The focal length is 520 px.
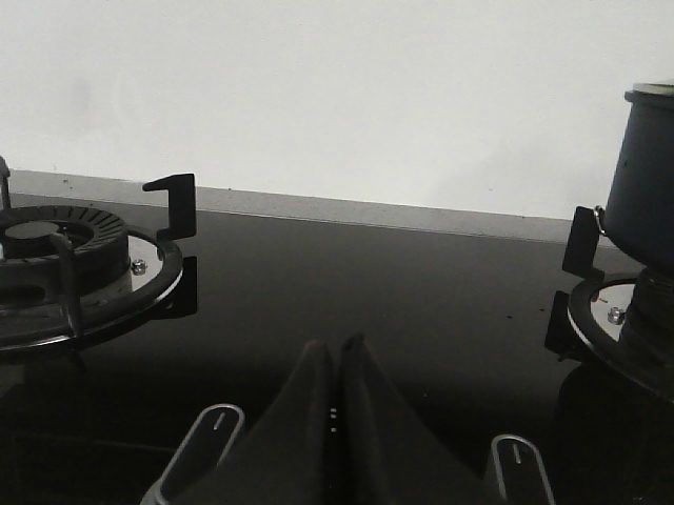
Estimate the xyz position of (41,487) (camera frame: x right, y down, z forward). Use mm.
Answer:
(-113, 97, 199)

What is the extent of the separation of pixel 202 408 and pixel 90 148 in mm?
438

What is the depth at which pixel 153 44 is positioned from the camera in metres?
0.54

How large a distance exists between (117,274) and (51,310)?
0.05m

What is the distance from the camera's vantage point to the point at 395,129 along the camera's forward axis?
551 mm

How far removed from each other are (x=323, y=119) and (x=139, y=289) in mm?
291

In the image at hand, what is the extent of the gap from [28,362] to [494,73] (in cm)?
46.7

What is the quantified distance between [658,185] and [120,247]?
32.1 centimetres

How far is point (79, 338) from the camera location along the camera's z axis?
0.29 metres

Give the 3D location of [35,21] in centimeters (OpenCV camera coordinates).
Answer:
(-31.0, -21.5, 53.7)

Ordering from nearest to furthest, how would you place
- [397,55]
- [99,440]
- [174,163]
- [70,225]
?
1. [99,440]
2. [70,225]
3. [397,55]
4. [174,163]

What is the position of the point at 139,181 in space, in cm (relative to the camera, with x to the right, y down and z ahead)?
(-22.5, -5.7, 59.4)

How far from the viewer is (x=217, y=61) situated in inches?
21.21

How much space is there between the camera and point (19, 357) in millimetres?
276

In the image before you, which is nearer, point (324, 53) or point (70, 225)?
point (70, 225)

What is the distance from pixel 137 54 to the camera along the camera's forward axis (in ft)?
1.78

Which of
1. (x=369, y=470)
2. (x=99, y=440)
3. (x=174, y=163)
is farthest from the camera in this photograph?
(x=174, y=163)

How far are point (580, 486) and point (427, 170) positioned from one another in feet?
1.28

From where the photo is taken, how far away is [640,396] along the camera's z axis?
0.892 feet

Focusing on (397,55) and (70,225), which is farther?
(397,55)

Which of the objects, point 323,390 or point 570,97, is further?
point 570,97

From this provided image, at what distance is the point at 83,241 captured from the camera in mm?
353

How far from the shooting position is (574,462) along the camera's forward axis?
0.23m
